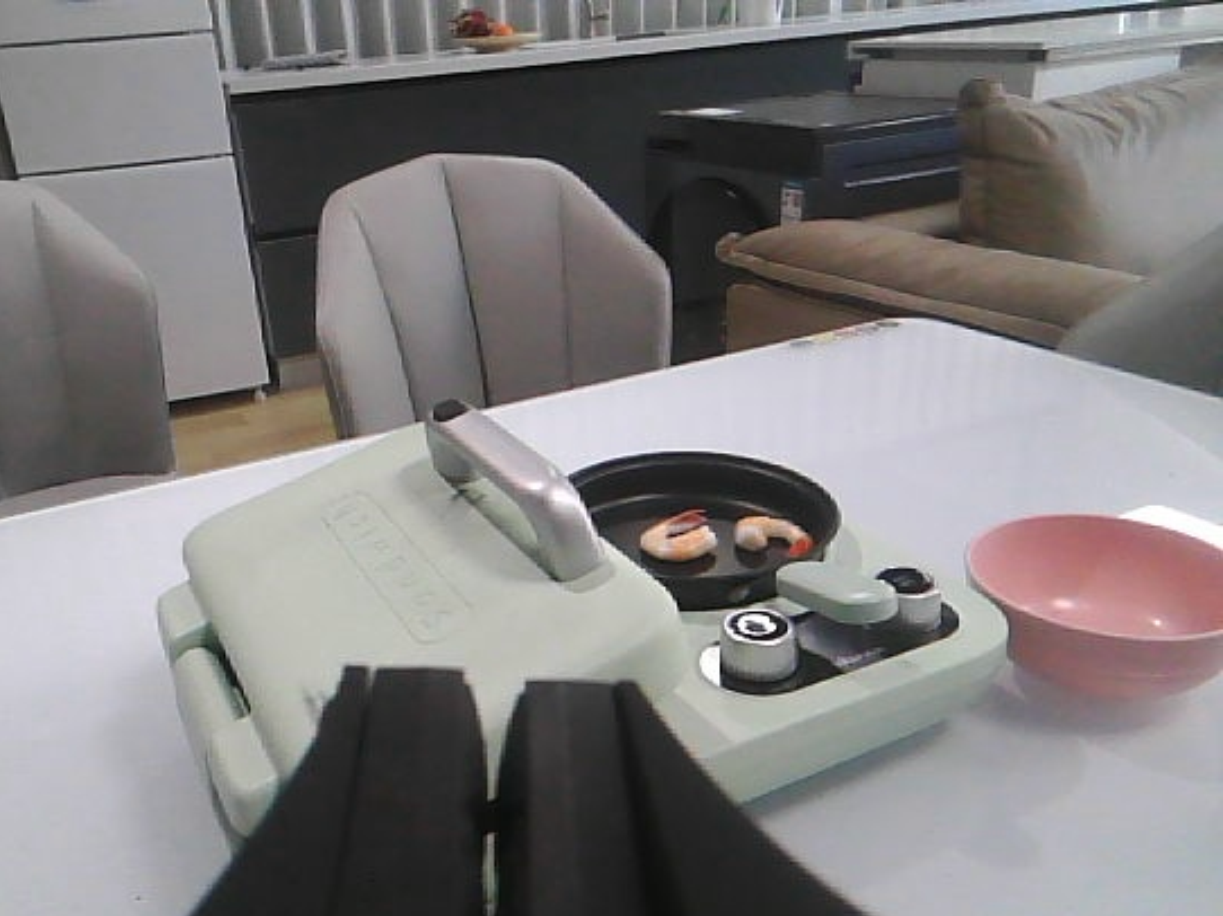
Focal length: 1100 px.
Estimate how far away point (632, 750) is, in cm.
10.0
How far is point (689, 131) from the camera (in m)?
2.45
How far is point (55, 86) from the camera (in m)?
3.00
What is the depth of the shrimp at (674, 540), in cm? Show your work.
Actual span ~ 3.9 cm
Edge pixels: (643, 552), (709, 527)
Apparent span = sqrt((709 - 643)**2 + (552 - 527)**2) = 71 px
Depth = focal length * actual span / apparent span = 1100 * 3.9 / 71 = 60.4 cm
